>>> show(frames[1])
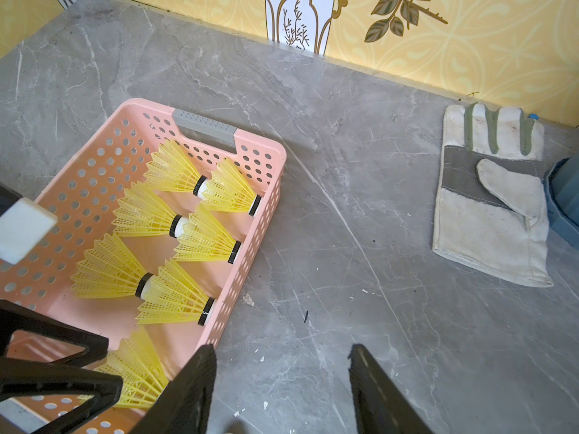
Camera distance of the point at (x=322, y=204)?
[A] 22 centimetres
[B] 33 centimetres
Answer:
[B]
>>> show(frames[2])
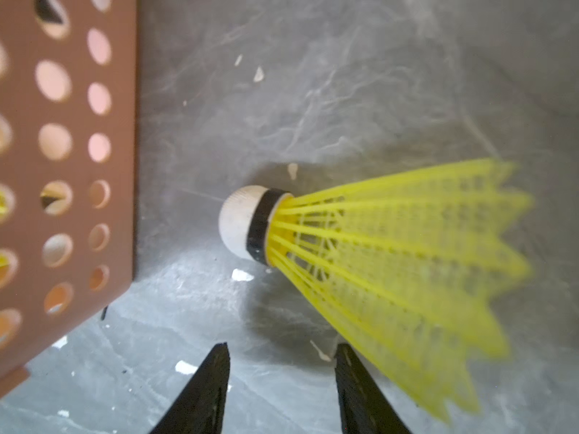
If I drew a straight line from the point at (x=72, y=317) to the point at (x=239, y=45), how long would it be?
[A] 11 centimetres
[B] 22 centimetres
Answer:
[A]
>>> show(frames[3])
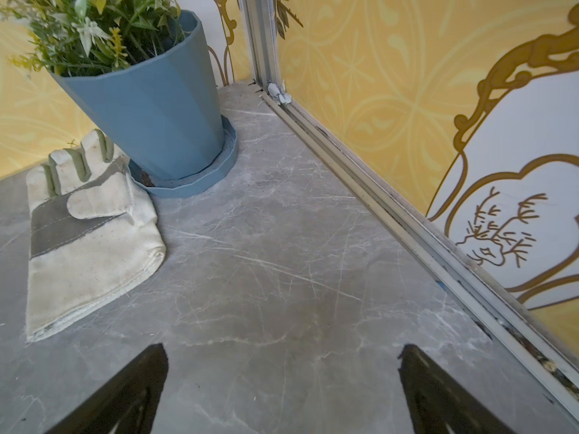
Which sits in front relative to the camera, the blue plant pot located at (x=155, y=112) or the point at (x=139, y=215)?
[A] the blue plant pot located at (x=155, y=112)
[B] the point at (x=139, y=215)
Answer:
[A]
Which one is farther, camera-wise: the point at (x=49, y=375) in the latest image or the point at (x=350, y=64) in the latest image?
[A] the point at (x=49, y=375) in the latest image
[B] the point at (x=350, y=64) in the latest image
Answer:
[B]
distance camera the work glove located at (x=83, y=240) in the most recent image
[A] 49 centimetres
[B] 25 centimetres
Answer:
[B]
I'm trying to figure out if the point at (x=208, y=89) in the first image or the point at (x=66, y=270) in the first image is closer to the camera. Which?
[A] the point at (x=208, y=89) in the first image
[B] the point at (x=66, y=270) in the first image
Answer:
[B]
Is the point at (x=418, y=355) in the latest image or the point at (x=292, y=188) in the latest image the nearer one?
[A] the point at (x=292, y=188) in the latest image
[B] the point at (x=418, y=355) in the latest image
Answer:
[B]
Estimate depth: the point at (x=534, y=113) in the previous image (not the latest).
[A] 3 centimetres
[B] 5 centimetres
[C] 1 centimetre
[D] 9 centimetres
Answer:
[D]
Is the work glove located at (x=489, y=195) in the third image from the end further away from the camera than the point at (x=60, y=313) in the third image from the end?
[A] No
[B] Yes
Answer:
[B]
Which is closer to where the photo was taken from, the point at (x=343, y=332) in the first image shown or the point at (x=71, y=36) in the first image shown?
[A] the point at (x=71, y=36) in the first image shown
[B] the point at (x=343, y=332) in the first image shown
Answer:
[B]
